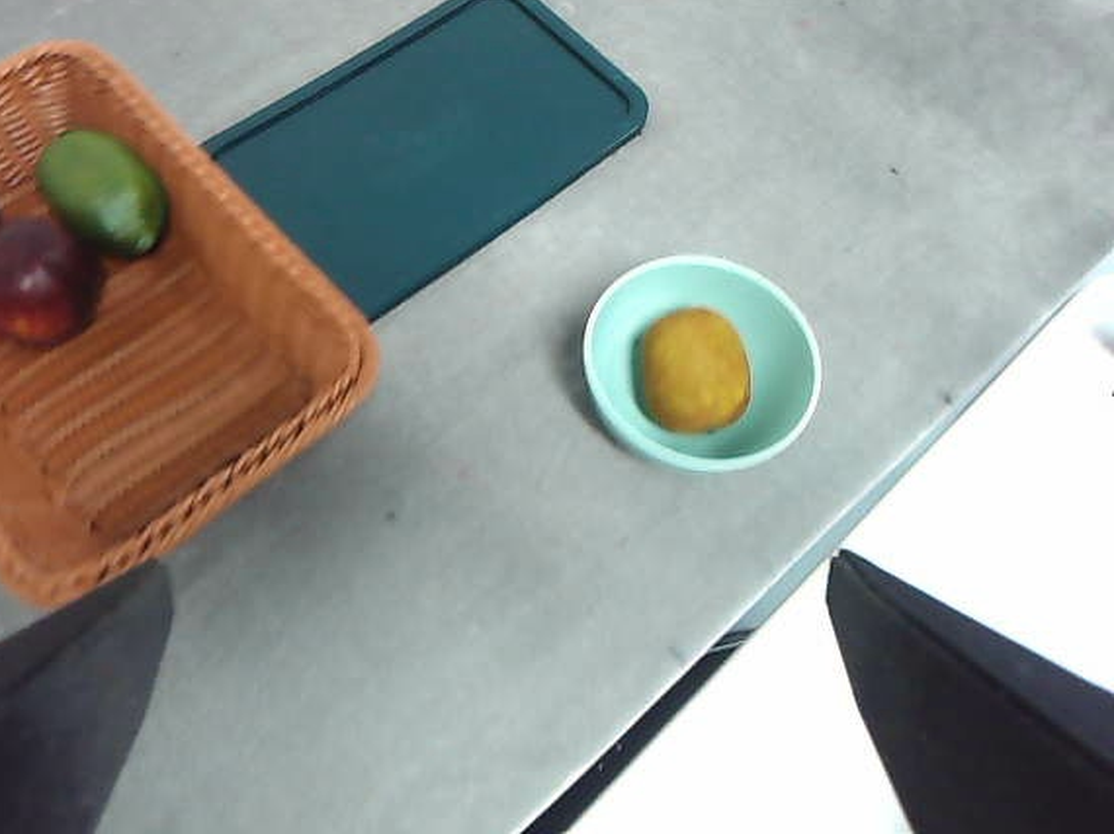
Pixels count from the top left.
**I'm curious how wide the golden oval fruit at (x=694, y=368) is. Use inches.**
2.3

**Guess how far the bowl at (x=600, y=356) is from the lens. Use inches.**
19.2

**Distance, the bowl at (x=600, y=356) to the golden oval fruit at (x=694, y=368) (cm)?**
5.3

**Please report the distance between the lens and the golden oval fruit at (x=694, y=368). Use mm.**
460

